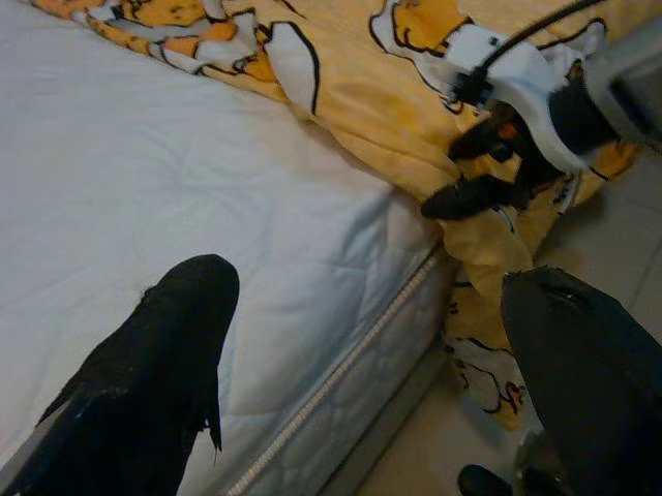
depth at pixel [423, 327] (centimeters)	50.8
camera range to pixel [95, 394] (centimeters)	5.7
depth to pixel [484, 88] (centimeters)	25.7
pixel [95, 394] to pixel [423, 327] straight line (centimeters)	47.8
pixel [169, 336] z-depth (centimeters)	6.8
